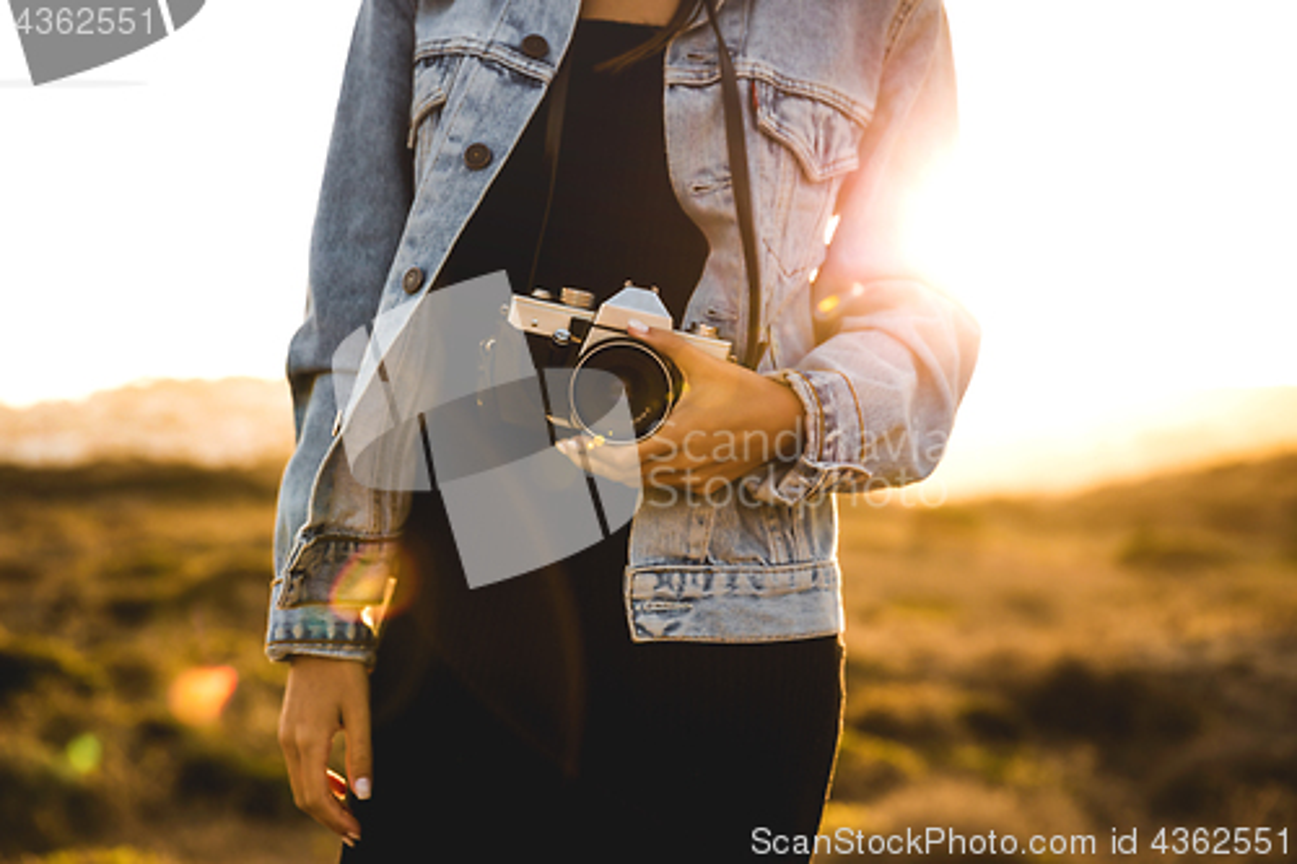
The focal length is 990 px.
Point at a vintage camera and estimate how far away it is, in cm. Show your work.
Pixel: (605, 359)
Opposite edges: (509, 304), (678, 398)
Span in the image = √((678 − 509)² + (398 − 304)²) = 193 px
Real span ≈ 11.6 cm
Distance from the camera = focal length × real span / span in the image = 990 × 11.6 / 193 = 59.5 cm
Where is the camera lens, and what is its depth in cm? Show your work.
Pixel: (623, 387)
Opposite edges: (571, 406), (678, 374)
Span in the image = √((678 − 571)² + (406 − 374)²) = 112 px
Real span ≈ 6.6 cm
Distance from the camera = focal length × real span / span in the image = 990 × 6.6 / 112 = 58.3 cm
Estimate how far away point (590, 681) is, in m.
0.61
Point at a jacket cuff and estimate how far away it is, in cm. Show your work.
Pixel: (333, 598)
Opposite edges: (273, 660), (390, 538)
Span in the image = √((390 − 273)² + (660 − 538)²) = 169 px
Real span ≈ 10.6 cm
Distance from the camera = focal length × real span / span in the image = 990 × 10.6 / 169 = 62.1 cm
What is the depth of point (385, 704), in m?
0.63
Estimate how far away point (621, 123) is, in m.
0.65
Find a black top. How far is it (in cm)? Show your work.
Pixel: (584, 224)
Opposite edges: (533, 577), (616, 22)
Span in the image = √((616 − 533)² + (577 − 22)²) = 561 px
Real span ≈ 36.6 cm
Distance from the camera = focal length × real span / span in the image = 990 × 36.6 / 561 = 64.6 cm
